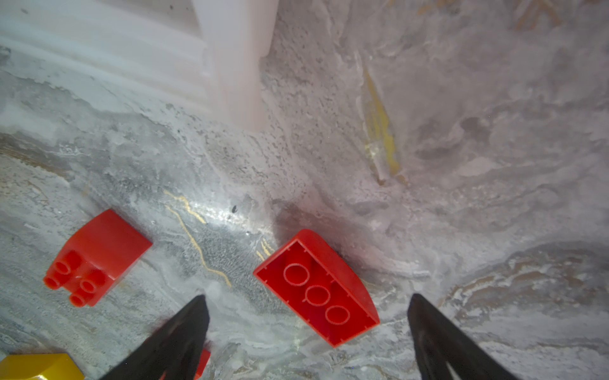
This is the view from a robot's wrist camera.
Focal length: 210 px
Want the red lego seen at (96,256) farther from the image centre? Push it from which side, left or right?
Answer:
Right.
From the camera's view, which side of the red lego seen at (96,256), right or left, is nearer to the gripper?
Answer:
Right.
